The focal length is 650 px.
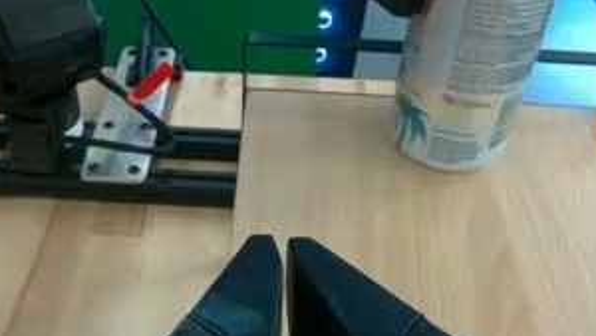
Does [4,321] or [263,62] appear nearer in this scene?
[4,321]

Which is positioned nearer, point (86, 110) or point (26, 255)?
point (26, 255)

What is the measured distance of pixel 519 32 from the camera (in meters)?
0.272

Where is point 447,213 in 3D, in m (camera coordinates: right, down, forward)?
(0.066, 0.020, 0.300)

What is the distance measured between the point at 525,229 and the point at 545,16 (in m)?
0.091

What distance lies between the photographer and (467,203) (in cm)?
30.6

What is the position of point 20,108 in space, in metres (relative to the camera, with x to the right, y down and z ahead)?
(-0.198, -0.043, 0.443)

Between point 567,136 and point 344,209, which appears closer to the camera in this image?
point 344,209

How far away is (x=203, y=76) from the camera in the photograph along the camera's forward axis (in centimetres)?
63.0

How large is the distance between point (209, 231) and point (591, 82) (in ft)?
6.982

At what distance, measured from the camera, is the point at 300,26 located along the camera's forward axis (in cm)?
148.6

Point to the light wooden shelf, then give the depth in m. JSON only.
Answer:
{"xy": [475, 275], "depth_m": 0.273}

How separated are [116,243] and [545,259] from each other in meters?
0.295

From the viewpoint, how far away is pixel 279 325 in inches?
2.95

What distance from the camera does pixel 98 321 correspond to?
410 mm

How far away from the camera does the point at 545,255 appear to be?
28.5 cm

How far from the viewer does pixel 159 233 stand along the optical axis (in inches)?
18.62
